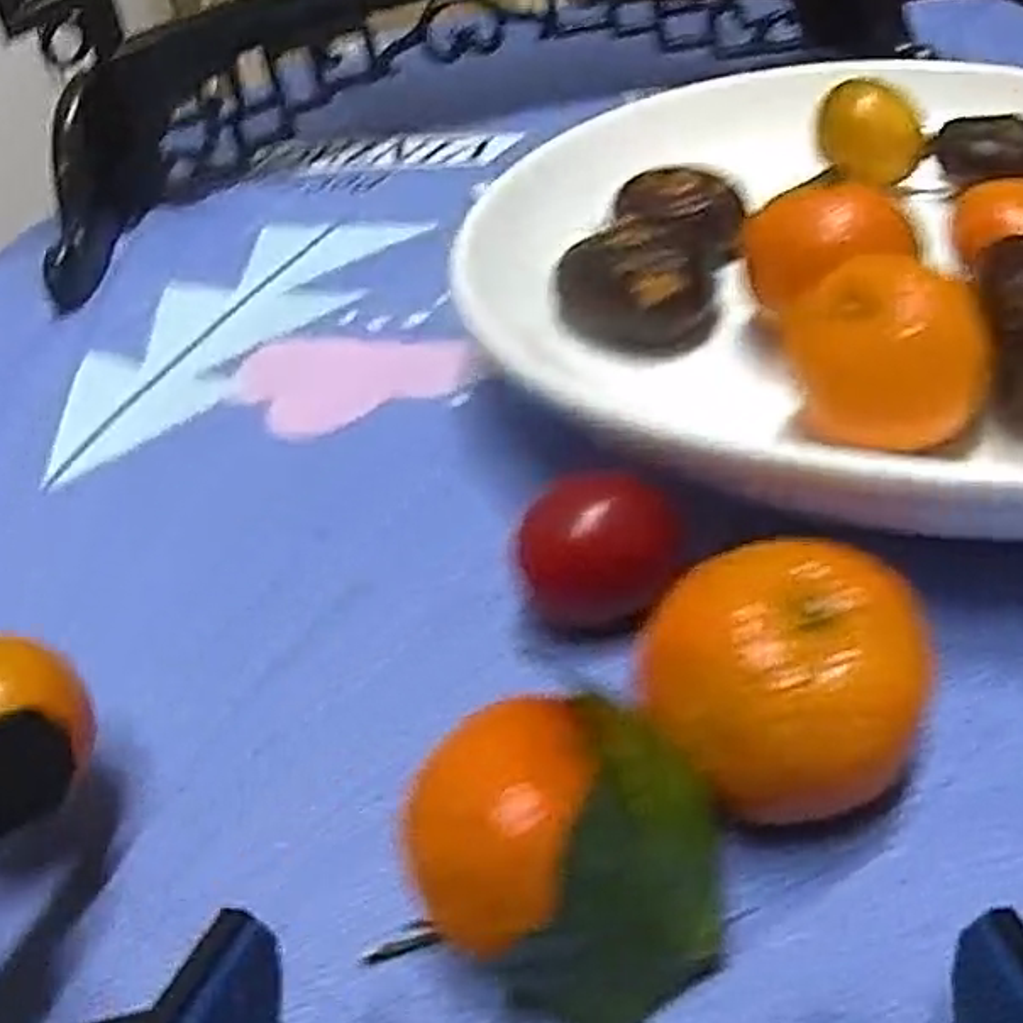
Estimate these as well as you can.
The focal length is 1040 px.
<question>Any idea how wide the red cherry tomato near (x=597, y=537) is?
Options: 0.031 m | 0.016 m</question>
<answer>0.031 m</answer>
<question>Tell me how far into the scene the leafy tangerine near (x=502, y=823) sits, measured from the camera.
Options: 0.204 m | 0.319 m | 0.498 m | 0.131 m</question>
<answer>0.131 m</answer>
<question>In this picture, how far from the camera is the bigger tangerine near (x=786, y=673)?
Options: 0.065 m | 0.144 m</question>
<answer>0.144 m</answer>
<question>I'd like the distance from the camera to the red cherry tomato near (x=597, y=537).
Options: 0.184 m | 0.383 m | 0.799 m</question>
<answer>0.184 m</answer>
<question>What distance is there between the red cherry tomato near (x=597, y=537) and the bigger tangerine near (x=786, y=673)?
Options: 0.093 m | 0.053 m</question>
<answer>0.053 m</answer>
